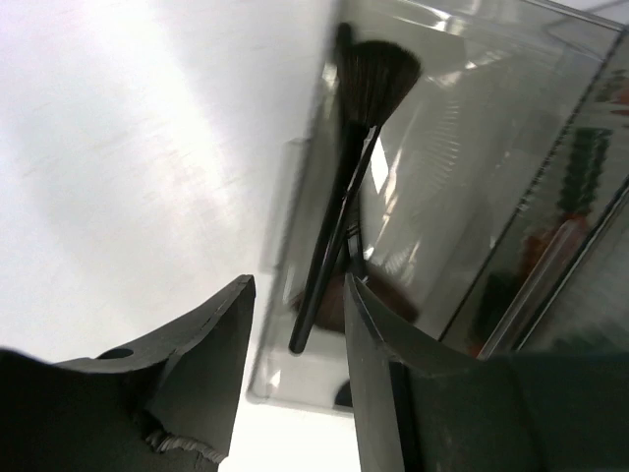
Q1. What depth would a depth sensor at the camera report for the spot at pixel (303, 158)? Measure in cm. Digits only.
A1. 24.1

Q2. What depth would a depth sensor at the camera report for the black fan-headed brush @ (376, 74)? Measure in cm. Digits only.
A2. 22.3

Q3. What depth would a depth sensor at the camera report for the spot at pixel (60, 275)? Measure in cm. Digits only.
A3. 26.4

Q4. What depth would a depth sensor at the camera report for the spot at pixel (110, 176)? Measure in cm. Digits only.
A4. 24.2

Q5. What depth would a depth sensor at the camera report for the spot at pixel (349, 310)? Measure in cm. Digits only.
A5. 13.0

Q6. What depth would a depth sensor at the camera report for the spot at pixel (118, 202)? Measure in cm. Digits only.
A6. 24.8

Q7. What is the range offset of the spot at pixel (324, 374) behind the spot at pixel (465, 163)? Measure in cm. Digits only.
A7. 5.3

